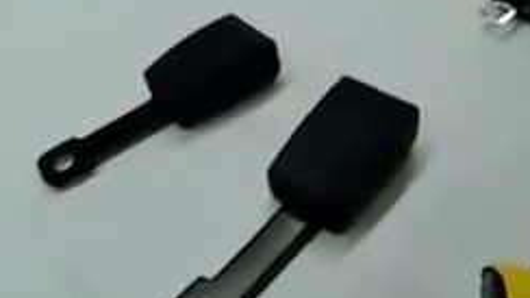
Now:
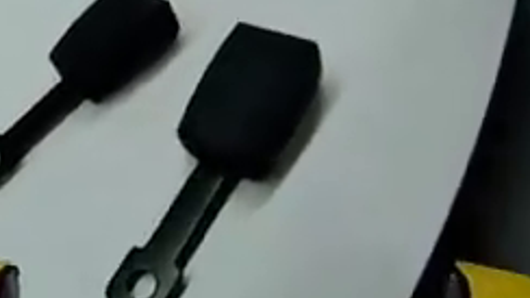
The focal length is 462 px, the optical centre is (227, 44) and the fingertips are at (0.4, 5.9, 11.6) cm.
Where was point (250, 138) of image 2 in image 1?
[337, 190]
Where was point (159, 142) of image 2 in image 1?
[245, 178]
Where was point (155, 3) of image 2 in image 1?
[260, 41]
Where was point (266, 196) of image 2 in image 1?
[343, 250]
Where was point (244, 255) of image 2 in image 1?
out of view
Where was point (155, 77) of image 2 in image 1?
[249, 113]
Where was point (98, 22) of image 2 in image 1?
[199, 50]
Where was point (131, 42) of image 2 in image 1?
[230, 75]
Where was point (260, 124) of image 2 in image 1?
[349, 178]
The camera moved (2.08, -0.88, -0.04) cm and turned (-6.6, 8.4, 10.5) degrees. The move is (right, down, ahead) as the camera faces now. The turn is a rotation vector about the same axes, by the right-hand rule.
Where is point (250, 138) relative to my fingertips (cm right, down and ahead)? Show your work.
In image 1: (337, 190)
Lens distortion: too large to triangulate
Depth ≈ 20.8 cm
Right of the camera = (x - centre x) · depth / focal length = (250 - 227) · 20.8 / 462 = 1.0 cm
Down from the camera = (y - centre y) · depth / focal length = (138 - 44) · 20.8 / 462 = 4.2 cm
Offset = (right, down, depth) - fingertips = (1.0, 4.2, 20.8) - (0.4, 5.9, 11.6) = (0.6, -1.7, 9.2) cm
If I closed now, would that point be between the fingertips? no
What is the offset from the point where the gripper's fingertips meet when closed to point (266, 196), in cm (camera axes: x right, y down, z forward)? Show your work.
In image 1: (343, 250)
Lens distortion: too large to triangulate
Depth ≈ 21.2 cm
Right of the camera ≈ 1.9 cm
Down from the camera ≈ 7.3 cm
Offset = (right, down, depth) - fingertips = (1.9, 7.3, 21.2) - (0.4, 5.9, 11.6) = (1.5, 1.4, 9.6) cm
If I closed now, would that point be between the fingertips? no
